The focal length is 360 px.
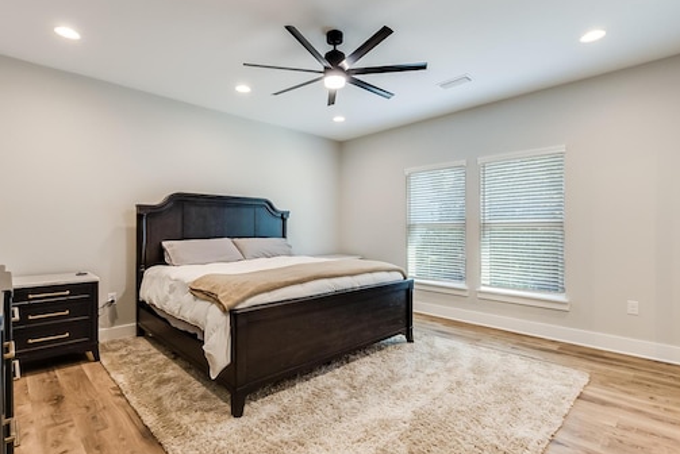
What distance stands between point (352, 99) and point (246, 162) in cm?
163

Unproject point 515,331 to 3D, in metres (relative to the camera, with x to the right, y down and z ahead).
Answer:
(1.93, 1.16, 4.02)

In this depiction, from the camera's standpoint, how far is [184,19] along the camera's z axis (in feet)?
8.15

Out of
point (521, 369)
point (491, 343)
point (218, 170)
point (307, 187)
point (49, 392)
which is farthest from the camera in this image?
point (307, 187)

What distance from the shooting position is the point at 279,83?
3556 mm

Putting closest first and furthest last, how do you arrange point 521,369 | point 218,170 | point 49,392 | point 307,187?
point 49,392 → point 521,369 → point 218,170 → point 307,187

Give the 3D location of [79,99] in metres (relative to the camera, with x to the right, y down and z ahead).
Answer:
(-2.53, -1.23, 3.32)

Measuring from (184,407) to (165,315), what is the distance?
0.99 meters

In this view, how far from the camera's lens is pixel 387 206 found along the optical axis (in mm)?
5332

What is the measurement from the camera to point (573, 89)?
368cm

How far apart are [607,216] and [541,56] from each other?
1633mm

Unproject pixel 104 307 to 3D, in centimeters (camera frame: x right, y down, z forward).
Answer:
(-237, 81, 347)

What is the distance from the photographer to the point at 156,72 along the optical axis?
3287mm

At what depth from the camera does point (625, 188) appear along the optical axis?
3.42 metres

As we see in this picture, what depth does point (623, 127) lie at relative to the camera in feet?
11.2

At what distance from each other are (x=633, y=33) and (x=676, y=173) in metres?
1.27

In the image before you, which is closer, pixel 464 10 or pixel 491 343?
pixel 464 10

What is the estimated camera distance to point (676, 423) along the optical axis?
2206mm

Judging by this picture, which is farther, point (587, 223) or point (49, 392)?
point (587, 223)

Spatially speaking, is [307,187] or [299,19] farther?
[307,187]

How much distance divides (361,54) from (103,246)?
9.99ft

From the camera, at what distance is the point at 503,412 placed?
89.0 inches

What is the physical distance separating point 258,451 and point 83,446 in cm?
94
